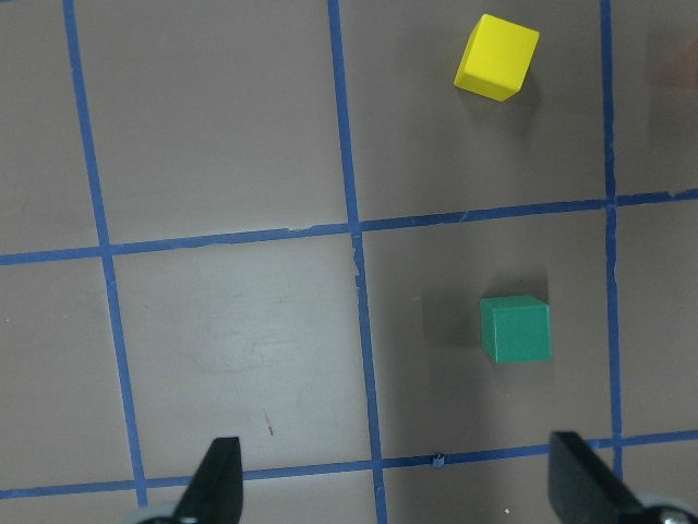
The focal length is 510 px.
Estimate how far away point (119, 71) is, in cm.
46.2
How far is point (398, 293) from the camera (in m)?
0.49
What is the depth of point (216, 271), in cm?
48.4
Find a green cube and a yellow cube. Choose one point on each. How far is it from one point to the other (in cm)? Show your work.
Green cube: pixel (515, 322), depth: about 43.8 cm
Yellow cube: pixel (500, 48), depth: about 41.1 cm
Difference in the image plane: about 22.7 cm
Depth difference = 43.8 - 41.1 = 2.7 cm
Total distance = sqrt(difference in the image plane^2 + depth difference^2) = sqrt(22.7^2 + 2.7^2) = 22.9 cm
